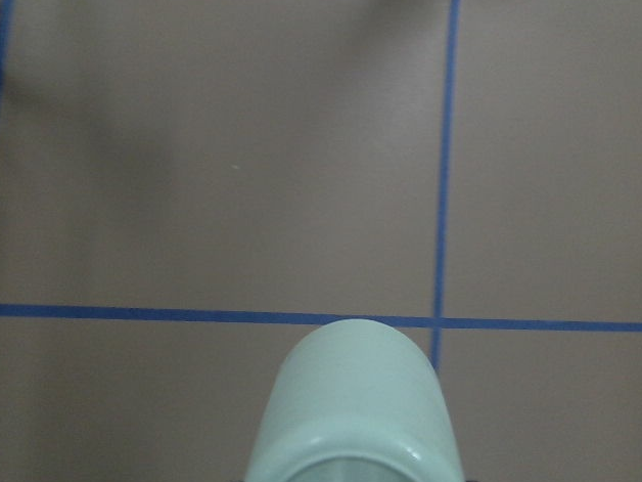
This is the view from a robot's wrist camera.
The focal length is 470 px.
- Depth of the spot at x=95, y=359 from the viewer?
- Its depth is about 38.2 cm.
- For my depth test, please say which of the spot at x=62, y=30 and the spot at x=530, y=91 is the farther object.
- Looks like the spot at x=530, y=91.
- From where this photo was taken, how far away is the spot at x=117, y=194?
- 39.0 cm or so.
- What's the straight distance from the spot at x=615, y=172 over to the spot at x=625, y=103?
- Somewhere around 8.5 cm.
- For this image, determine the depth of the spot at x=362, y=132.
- It's 47.9 cm away.
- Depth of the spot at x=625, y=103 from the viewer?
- Approximately 57.5 cm.
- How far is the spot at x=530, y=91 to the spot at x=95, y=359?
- Just about 51.1 cm.
